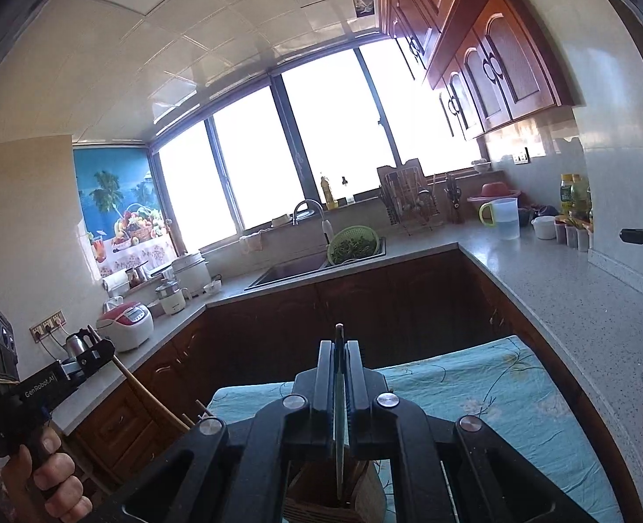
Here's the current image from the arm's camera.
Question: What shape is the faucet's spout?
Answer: Curved, like an arch

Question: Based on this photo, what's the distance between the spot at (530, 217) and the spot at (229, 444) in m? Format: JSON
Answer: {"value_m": 1.28}

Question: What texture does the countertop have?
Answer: Fine speckles

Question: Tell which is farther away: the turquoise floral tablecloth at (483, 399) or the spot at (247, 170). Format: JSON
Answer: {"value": "spot at (247, 170)"}

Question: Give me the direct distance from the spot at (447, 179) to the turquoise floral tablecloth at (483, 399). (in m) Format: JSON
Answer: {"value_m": 1.28}

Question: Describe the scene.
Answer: This is a kitchen with a pale counter running around a corner, dark reddish-brown wooden cabinets and bright windows above the sink. Small appliances, containers and bottles sit along the counter. A black gripper is in the foreground, and a hand holds a black device at the left.

